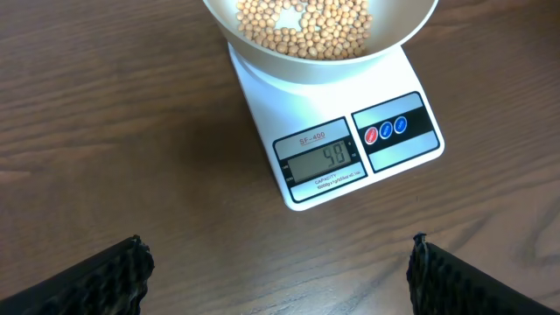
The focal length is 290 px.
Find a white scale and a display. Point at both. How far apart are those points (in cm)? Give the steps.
White scale: pixel (348, 130), depth ≈ 24.4 cm
Display: pixel (329, 157), depth ≈ 24.0 cm
Gap across the image ≈ 2.8 cm
Depth gap = 24.4 - 24.0 = 0.4 cm
Straight-line distance = √(gap across the image² + depth gap²) = √(2.8² + 0.4²) = 2.8 cm
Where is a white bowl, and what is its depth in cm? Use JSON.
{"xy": [401, 16], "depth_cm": 21.7}
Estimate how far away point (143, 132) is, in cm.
25.5
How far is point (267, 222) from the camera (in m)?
0.24
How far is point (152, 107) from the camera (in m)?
0.26
